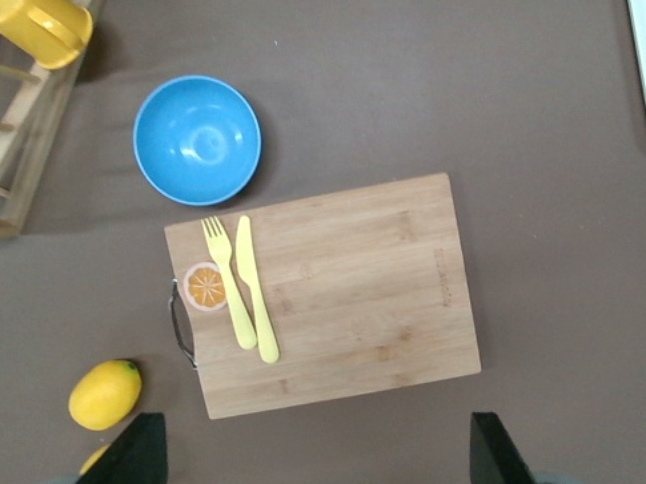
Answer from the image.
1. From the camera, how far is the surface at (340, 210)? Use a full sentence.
From where the picture was taken, the surface at (340, 210) is about 58.4 cm away.
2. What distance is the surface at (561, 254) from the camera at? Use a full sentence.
The camera's distance to the surface at (561, 254) comes out to 58.5 cm.
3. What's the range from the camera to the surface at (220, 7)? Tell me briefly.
The surface at (220, 7) sits 57.6 cm from the camera.
